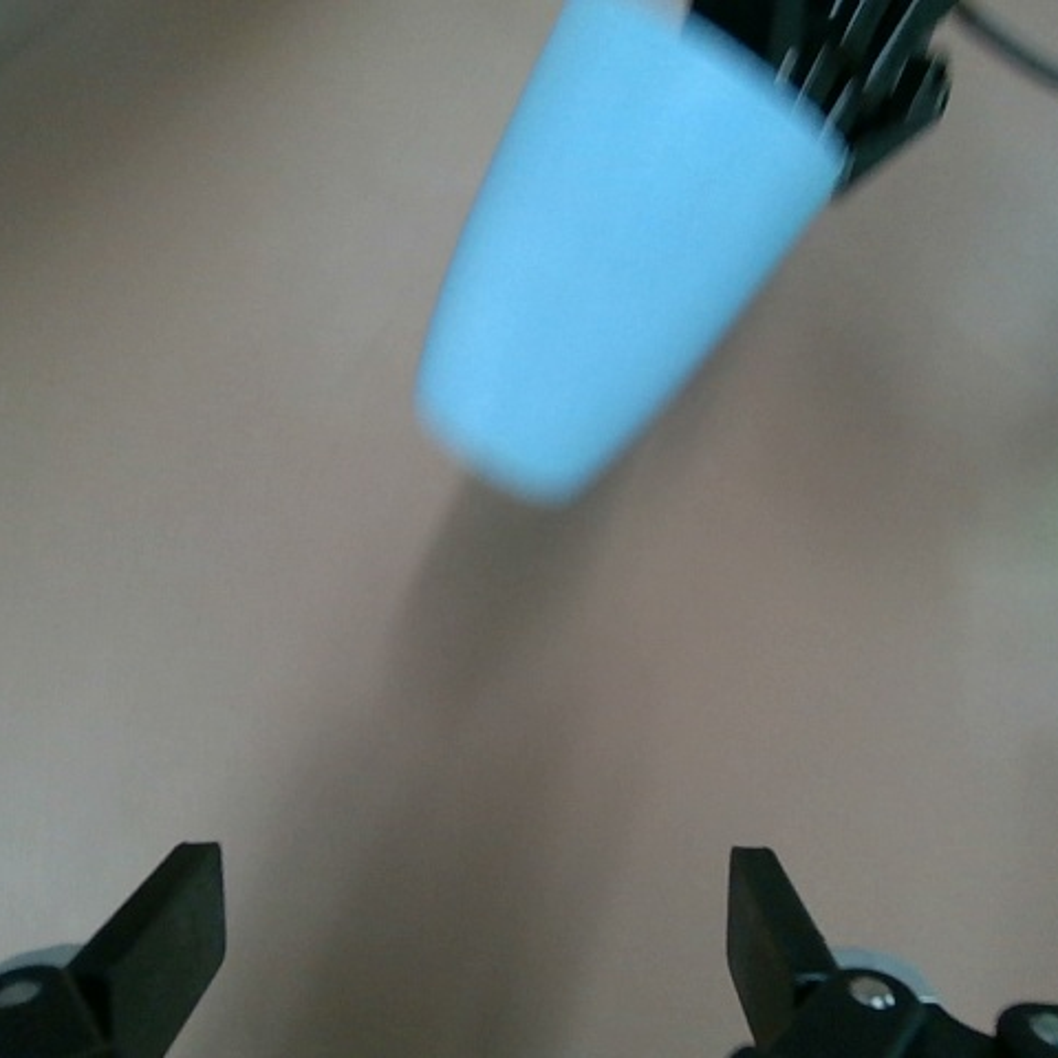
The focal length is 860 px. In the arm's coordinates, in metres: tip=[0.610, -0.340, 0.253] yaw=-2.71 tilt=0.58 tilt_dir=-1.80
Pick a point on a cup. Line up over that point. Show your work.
Cup: pixel (616, 243)
Where the gripper would land: (290, 861)
Error right in the picture: about 0.032 m
Error up in the picture: about 0.149 m
Picture right, in the arm's axes = (cos(yaw), sin(yaw)) = (cos(-2.71), sin(-2.71)) = (-0.908, -0.418)
Picture up, in the arm's axes = (-sin(yaw), cos(yaw)) = (0.418, -0.908)
Move = error right * picture right + error up * picture up = 0.032 * (-0.908, -0.418) + 0.149 * (0.418, -0.908) = (0.033, -0.149) m
Goal = tip + move = (0.610, -0.340) + (0.033, -0.149) = (0.643, -0.489) m
Distance to move = sqrt(0.033^2 + (-0.149)^2) = 0.153 m
Already lined up (within 0.02 m)? 0.153 >= 0.02, so no
